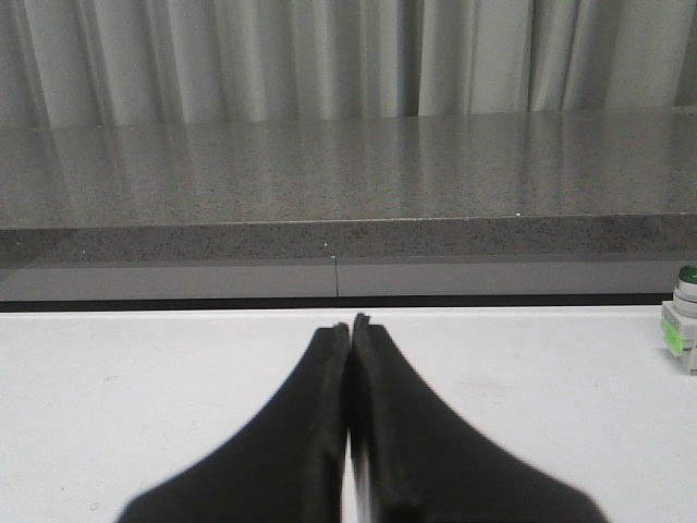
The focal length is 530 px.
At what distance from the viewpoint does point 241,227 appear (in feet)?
1.714

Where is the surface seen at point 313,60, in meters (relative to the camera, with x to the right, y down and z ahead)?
(-0.073, -0.353, 1.069)

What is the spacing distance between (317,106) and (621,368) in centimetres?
81.8

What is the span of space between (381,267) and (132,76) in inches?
32.34

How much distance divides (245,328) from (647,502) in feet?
1.161

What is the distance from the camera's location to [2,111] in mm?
1135

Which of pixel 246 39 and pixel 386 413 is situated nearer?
pixel 386 413

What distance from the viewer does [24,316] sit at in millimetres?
572

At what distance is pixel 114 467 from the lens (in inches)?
14.35

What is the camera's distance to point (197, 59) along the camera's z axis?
1079mm

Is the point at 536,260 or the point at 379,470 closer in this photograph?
the point at 379,470

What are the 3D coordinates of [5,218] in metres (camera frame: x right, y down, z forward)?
(-0.367, -0.020, 0.576)

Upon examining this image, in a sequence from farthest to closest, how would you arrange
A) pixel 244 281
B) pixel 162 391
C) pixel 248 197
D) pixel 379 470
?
pixel 248 197 → pixel 244 281 → pixel 162 391 → pixel 379 470

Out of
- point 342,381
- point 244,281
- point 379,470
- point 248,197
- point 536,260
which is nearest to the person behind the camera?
point 379,470

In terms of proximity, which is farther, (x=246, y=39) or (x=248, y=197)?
(x=246, y=39)

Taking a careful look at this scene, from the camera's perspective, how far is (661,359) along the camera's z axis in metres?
0.443

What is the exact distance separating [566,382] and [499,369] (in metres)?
0.051

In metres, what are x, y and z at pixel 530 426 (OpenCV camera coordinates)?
(0.128, 0.133, 0.380)

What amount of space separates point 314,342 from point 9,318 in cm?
57.9

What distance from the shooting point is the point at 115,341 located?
0.515 m

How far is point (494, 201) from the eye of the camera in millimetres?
544

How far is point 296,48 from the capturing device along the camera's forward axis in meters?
1.077

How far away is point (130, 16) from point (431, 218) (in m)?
0.866
